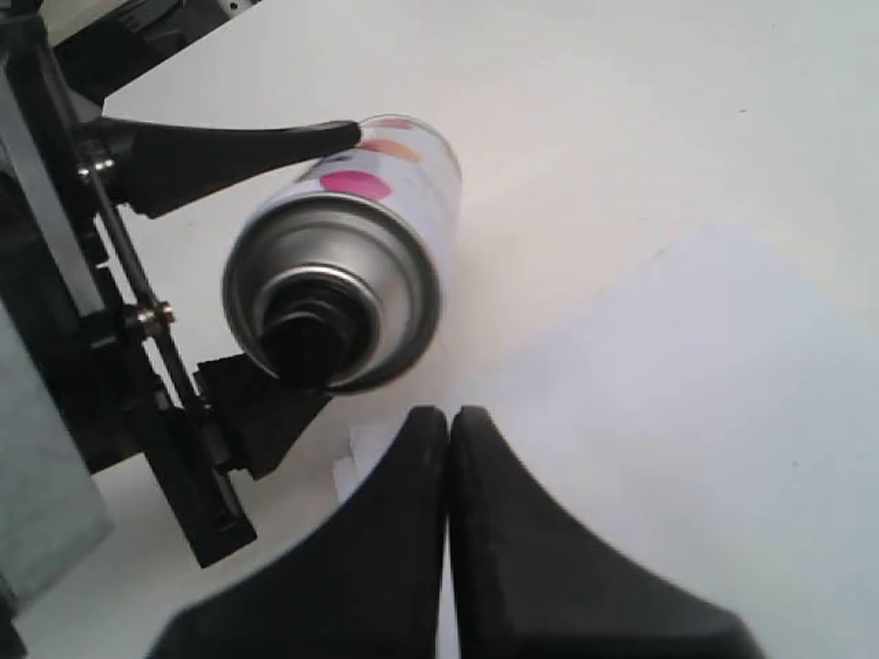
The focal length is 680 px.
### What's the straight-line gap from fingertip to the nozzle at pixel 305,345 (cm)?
5.7 centimetres

